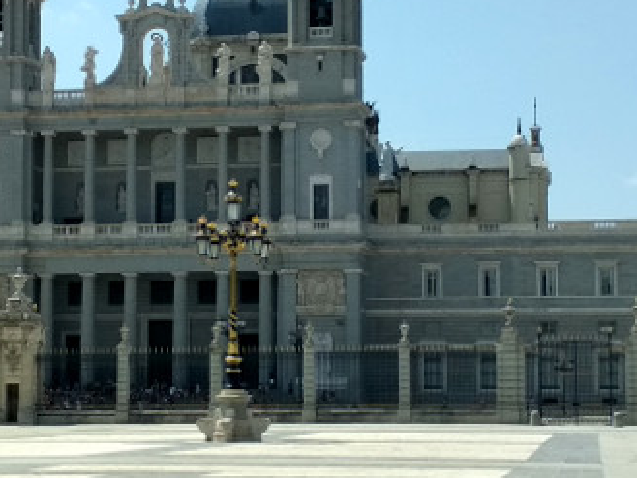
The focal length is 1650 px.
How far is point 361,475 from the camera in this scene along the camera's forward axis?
26722 mm

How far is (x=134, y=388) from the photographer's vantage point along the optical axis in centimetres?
7782

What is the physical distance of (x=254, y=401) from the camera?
6786 cm

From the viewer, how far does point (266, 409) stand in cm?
6531

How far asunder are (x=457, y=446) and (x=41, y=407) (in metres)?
28.1

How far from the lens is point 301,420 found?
6365 centimetres

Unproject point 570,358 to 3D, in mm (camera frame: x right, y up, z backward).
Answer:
(12177, -5812, -80252)

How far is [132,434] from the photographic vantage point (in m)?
50.2

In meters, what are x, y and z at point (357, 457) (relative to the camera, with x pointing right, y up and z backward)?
(0.77, -4.36, -32.98)

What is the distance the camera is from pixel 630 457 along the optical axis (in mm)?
33270

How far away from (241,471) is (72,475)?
293 cm

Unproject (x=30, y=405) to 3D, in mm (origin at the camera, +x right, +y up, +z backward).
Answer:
(-10714, -6180, -61145)

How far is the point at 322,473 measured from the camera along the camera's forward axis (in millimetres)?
27352

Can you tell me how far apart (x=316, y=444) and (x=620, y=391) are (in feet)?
132

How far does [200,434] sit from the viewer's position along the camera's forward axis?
50.0 meters
